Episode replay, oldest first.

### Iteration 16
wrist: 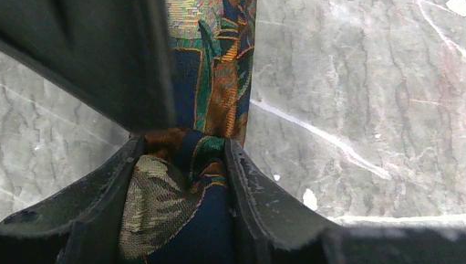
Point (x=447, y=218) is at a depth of 16 cm.

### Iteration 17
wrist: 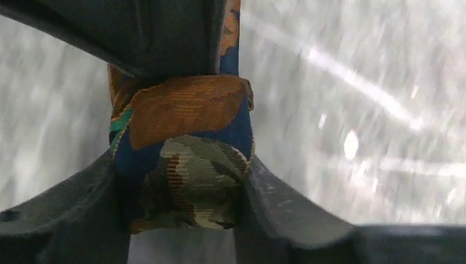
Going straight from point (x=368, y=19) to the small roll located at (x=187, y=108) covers 11 cm.
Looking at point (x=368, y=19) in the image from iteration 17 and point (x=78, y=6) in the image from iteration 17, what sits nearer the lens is point (x=78, y=6) in the image from iteration 17.
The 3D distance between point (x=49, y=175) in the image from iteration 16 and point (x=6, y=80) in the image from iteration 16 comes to 4 cm.
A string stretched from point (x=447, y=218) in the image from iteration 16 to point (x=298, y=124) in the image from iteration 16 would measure 7 cm.
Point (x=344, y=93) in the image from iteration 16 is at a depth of 16 cm.
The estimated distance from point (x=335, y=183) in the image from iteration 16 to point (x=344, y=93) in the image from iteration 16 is 4 cm.
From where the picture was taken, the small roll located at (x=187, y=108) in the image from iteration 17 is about 11 cm away.
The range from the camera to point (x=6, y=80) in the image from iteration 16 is 15 cm.
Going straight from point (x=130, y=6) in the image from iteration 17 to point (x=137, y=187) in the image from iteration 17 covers 5 cm.
